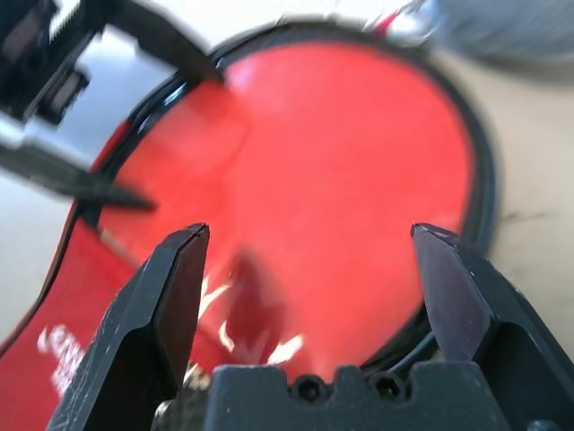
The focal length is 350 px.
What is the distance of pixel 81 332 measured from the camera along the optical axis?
136 millimetres

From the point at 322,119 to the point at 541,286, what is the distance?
107 mm

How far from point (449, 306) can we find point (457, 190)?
0.058 m

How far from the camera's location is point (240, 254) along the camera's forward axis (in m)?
0.143

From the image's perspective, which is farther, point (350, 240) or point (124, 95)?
point (124, 95)

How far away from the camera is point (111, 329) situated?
0.239 ft

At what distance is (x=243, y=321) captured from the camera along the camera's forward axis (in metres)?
0.132

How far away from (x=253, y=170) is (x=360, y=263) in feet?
0.207

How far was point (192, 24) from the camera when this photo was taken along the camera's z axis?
214 mm

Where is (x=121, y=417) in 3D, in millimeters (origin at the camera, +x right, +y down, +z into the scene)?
(-31, 39, 67)

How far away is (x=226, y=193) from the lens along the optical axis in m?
0.156

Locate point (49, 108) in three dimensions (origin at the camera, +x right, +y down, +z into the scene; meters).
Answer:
(-0.111, -0.051, 0.166)

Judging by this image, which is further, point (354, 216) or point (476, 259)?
point (354, 216)

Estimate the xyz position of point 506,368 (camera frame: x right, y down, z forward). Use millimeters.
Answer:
(48, 33, 75)

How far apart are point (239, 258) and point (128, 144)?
8.8 centimetres

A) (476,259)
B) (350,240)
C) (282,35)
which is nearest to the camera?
(476,259)

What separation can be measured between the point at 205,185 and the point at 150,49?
8.6cm

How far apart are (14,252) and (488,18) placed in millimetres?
248

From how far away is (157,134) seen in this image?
0.178 metres

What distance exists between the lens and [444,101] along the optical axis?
15.0cm

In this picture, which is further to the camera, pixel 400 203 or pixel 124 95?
pixel 124 95

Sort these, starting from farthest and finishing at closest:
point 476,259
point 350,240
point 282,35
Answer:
point 282,35
point 350,240
point 476,259

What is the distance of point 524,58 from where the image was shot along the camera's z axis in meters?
0.156
